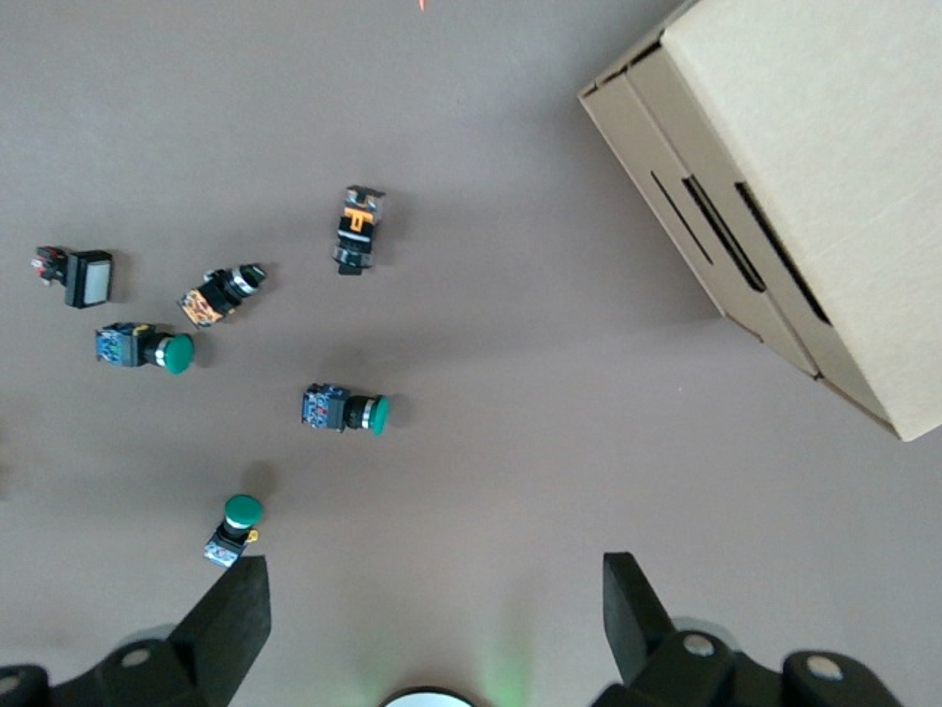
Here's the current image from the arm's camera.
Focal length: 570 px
1. Is the cardboard box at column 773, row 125 on the gripper's right or left side? Format: JSON
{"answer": "right"}
2. Along the gripper's pointing direction, would the cardboard box lie beyond a 4.8 cm advance? Format: JSON
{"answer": true}
3. In the wrist camera's image, what's the vertical gap between the cardboard box and the gripper's pointing direction (cm)? Format: JSON Positive means down.
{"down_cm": -14.9}
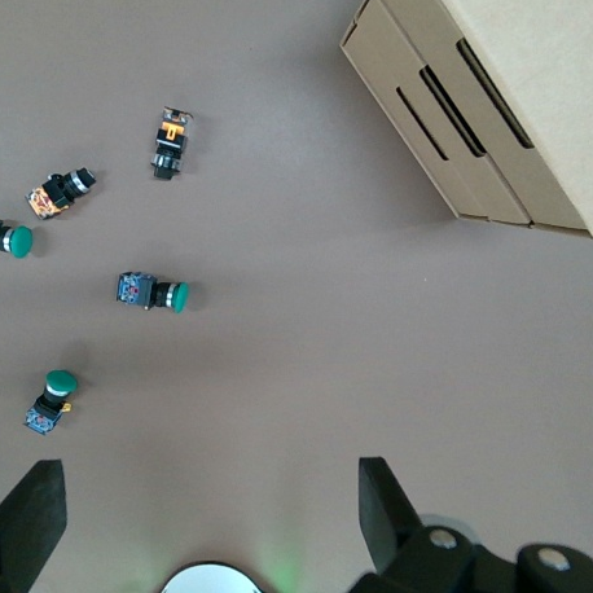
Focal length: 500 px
4. Is the cardboard box at column 514, row 80 on the gripper's right or left side? Format: JSON
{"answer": "right"}
5. Along the gripper's pointing direction, would the cardboard box at column 514, row 80 lie beyond a 10 cm advance? Format: JSON
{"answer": true}
6. In the wrist camera's image, what's the vertical gap between the cardboard box at column 514, row 80 and the gripper's pointing direction (cm)? Format: JSON Count down as positive.
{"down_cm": -17.3}
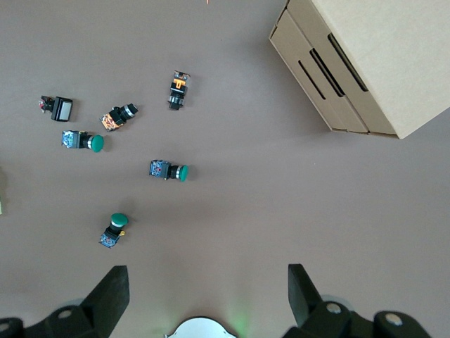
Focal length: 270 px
7. Is the cardboard box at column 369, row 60 on the gripper's right or left side? Format: JSON
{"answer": "right"}
8. Along the gripper's pointing direction, would the cardboard box lie beyond a 30 cm advance? Format: JSON
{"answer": false}
9. In the wrist camera's image, what's the vertical gap between the cardboard box and the gripper's pointing direction (cm)? Format: JSON Positive means down.
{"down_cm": -17.5}
